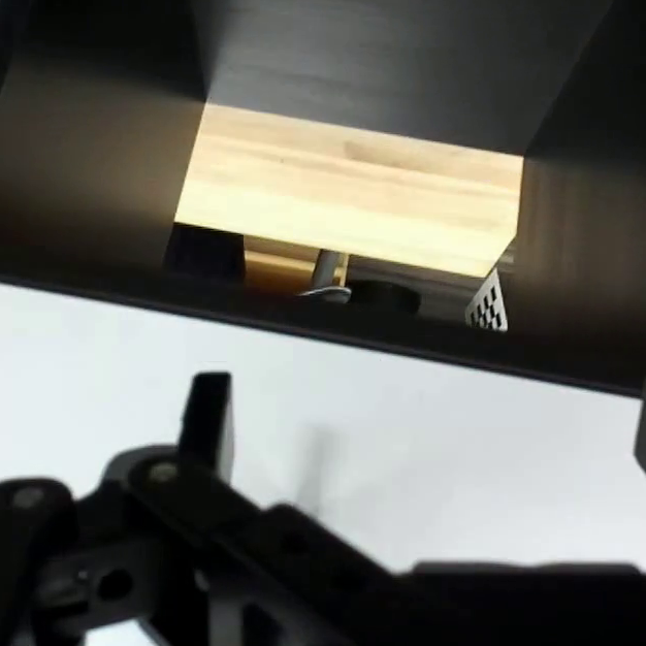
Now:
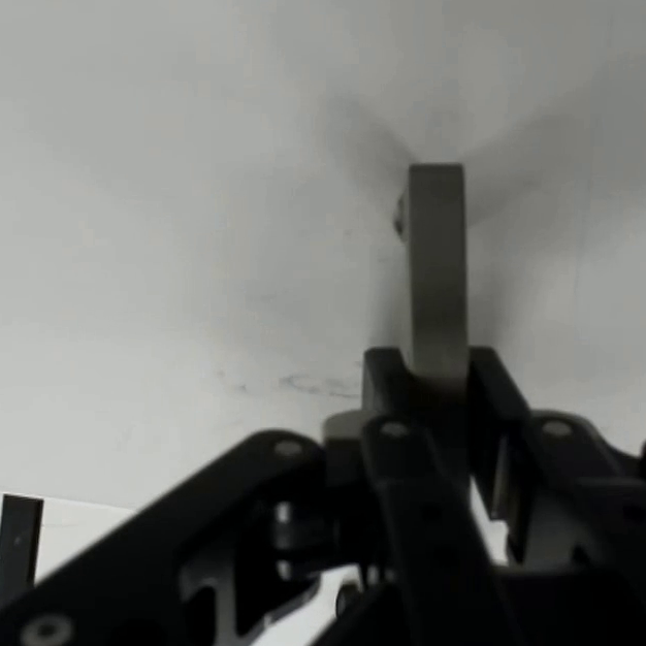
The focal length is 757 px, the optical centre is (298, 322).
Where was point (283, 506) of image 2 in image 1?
on the gripper
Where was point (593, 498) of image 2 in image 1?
on the gripper
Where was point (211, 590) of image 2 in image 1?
on the gripper
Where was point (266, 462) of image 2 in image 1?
on the gripper
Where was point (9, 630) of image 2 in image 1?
on the gripper
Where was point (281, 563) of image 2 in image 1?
on the gripper
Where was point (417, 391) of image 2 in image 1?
on the gripper
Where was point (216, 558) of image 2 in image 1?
on the gripper
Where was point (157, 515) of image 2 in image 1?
on the gripper
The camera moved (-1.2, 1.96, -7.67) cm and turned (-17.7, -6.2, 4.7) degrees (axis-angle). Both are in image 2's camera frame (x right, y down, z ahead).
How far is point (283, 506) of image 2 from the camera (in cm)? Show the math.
Same point in image 1: it moves with the camera, so can't triangulate
Depth ≈ 11.1 cm
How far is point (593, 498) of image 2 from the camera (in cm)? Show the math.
Same point in image 1: it moves with the camera, so can't triangulate
Depth ≈ 10.1 cm
